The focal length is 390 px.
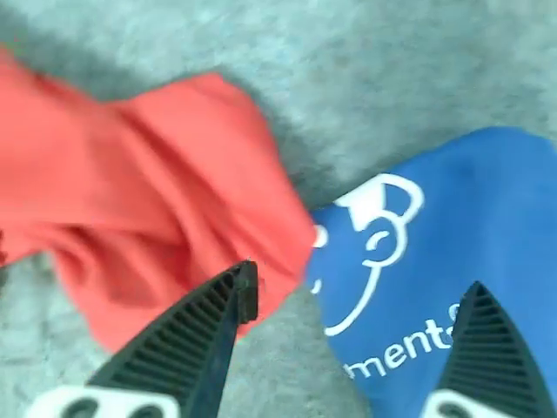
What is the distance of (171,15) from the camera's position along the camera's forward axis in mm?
187

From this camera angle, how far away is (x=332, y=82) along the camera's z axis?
19.5cm

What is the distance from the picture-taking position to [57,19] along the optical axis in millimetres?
187

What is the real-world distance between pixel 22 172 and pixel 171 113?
7.7 centimetres

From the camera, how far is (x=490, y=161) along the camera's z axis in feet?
0.55

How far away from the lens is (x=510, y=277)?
17.7cm

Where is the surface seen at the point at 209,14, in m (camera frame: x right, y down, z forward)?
(-0.037, -0.093, 0.187)

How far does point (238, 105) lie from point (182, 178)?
0.04m

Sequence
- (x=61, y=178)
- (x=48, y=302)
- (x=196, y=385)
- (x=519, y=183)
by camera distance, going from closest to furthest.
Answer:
(x=196, y=385)
(x=519, y=183)
(x=61, y=178)
(x=48, y=302)

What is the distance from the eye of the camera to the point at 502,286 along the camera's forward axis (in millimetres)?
180

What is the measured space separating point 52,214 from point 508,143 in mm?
211

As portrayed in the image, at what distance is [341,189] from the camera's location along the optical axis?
208 mm

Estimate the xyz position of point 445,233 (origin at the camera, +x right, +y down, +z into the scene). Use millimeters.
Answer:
(72, 11, 180)

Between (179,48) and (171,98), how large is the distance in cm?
2.6

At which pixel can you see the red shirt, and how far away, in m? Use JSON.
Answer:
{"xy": [165, 218], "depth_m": 0.198}

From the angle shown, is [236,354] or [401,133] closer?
[401,133]

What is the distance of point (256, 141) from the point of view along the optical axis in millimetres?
189

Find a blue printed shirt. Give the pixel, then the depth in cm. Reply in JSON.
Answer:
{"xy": [434, 236], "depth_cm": 18.2}

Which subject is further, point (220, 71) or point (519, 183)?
point (220, 71)
